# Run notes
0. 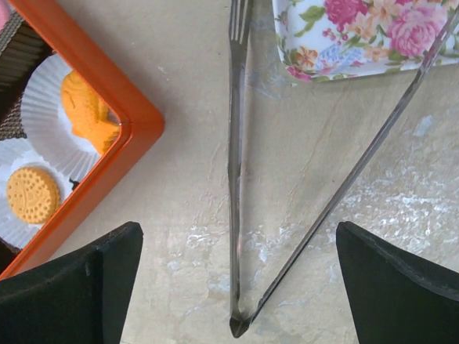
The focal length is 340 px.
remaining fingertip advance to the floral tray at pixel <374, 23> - 14.3 cm
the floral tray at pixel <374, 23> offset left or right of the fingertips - 8.8 cm right
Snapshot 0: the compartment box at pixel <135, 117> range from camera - 21.8 cm
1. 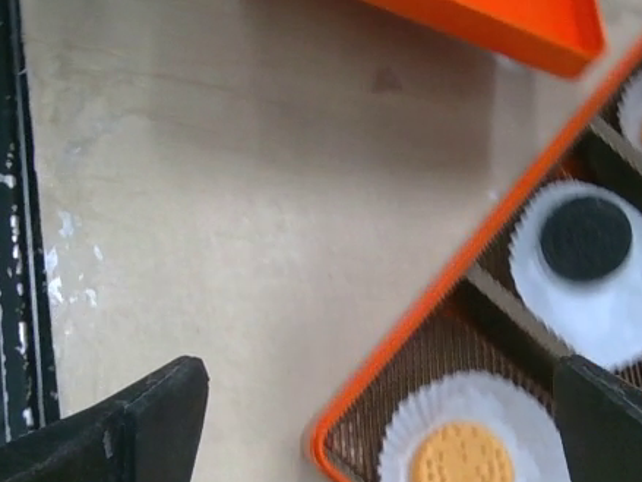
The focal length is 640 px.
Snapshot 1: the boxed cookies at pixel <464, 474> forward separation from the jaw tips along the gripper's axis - 4.0 cm
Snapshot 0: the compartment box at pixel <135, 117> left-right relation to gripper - left
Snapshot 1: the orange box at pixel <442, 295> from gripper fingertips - 12.1 cm
